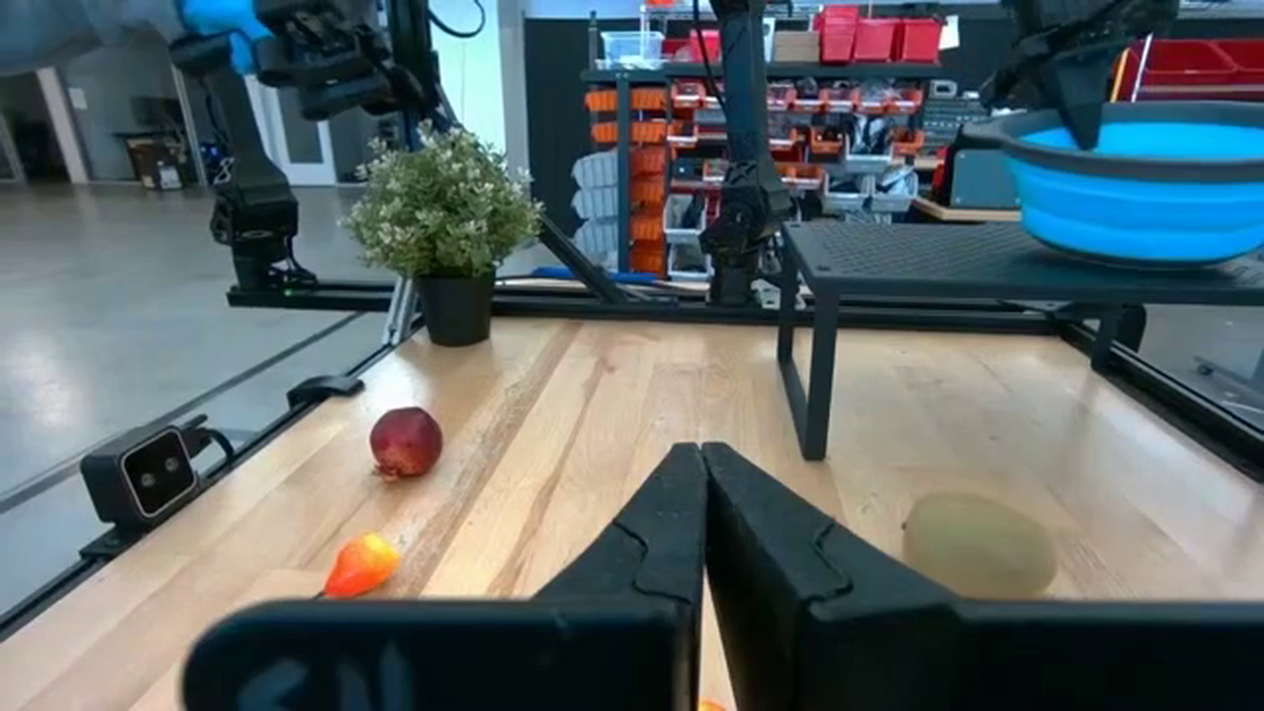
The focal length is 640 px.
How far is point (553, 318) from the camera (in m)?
0.774
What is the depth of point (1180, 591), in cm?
33.3
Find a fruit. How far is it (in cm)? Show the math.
Pixel: (405, 437)
Endpoints: (372, 448), (440, 436)
Span in the image = sqrt((440 - 372)^2 + (448 - 436)^2) = 69 px
Physical span ≈ 4.4 cm
Distance from the camera = focal length * physical span / span in the image = 640 * 4.4 / 69 = 40.8 cm
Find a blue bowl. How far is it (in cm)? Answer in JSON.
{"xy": [1148, 200], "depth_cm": 39.4}
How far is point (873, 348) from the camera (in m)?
0.681
